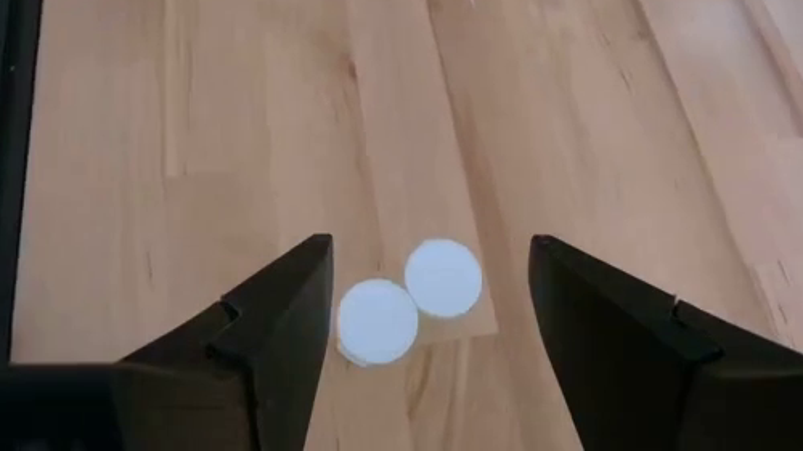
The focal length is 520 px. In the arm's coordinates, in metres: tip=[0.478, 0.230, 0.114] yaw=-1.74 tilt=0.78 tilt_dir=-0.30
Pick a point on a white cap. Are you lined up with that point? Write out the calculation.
White cap: pixel (444, 268)
Going straight down, the gripper lands at: (394, 301)
Offset right in the image ≈ 0.017 m
Offset up in the image ≈ 0.011 m
Image right, in the arm's axes = (cos(yaw), sin(yaw)) = (cos(-1.74), sin(-1.74)) = (-0.168, -0.986)
Image up, in the arm's axes = (-sin(yaw), cos(yaw)) = (0.986, -0.168)
Move = offset right × image right + offset up × image up = 0.017 × (-0.168, -0.986) + 0.011 × (0.986, -0.168) = (0.008, -0.019) m
Goal = tip + move = (0.478, 0.230) + (0.008, -0.019) = (0.486, 0.211) m
Distance to move = √(0.008² + (-0.019)²) = 0.021 m
Lined up (within 0.02 m)? 0.021 ≥ 0.02, so no
